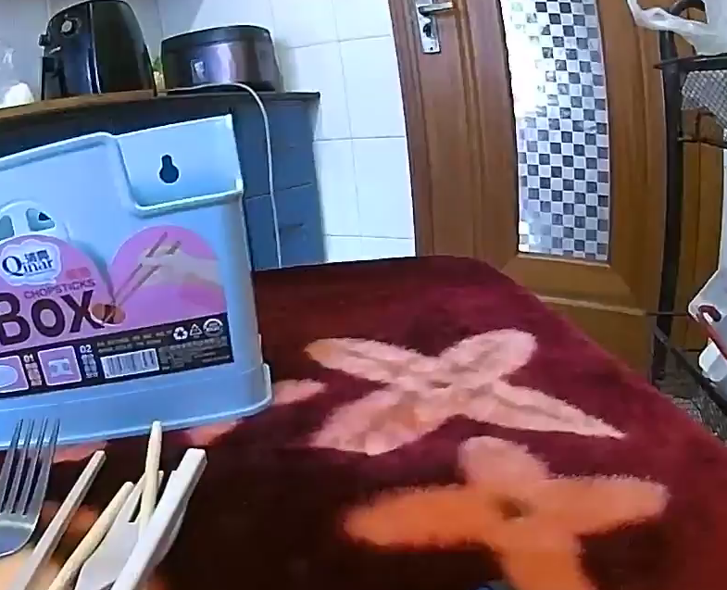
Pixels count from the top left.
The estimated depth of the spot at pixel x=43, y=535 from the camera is 6.0in.
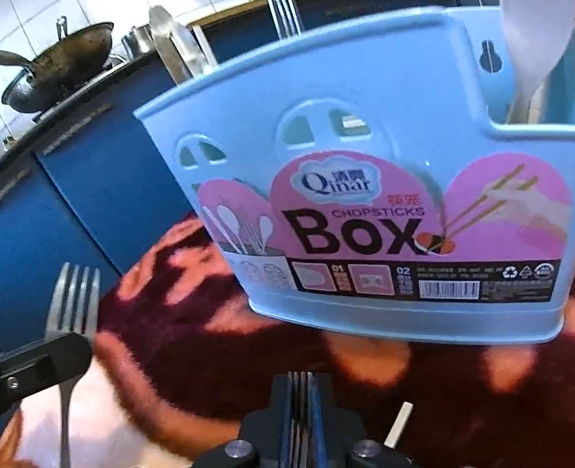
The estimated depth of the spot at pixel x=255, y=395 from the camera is 5.9in.
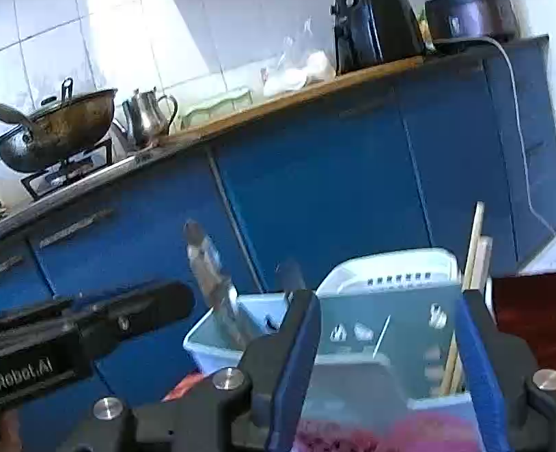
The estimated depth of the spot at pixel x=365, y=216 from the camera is 37.2in.
